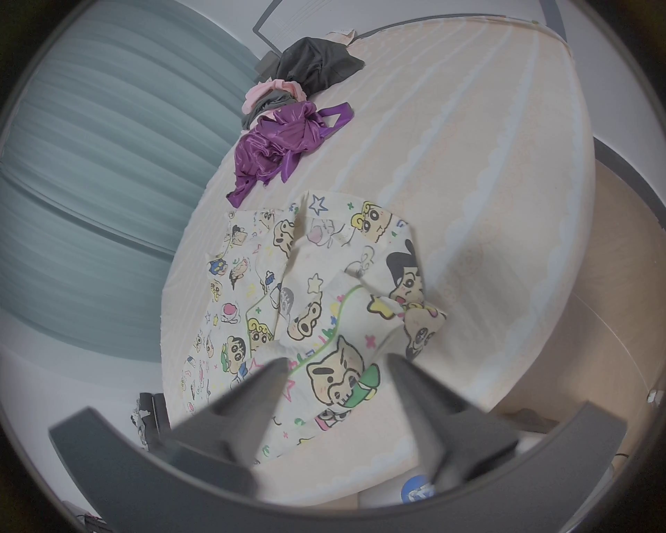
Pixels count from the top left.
For this image, determine the depth of the spot at 485,163. Give it in inches.
Answer: Around 4.5 in.
For this image, determine the depth of the spot at 476,342. Give it in inches.
Answer: Around 3.7 in.
For this image, determine the depth of the spot at 430,292. Give it in inches.
Answer: Around 4.8 in.
For this image, determine the depth of the spot at 214,187. Give it in inches.
Answer: Around 30.0 in.
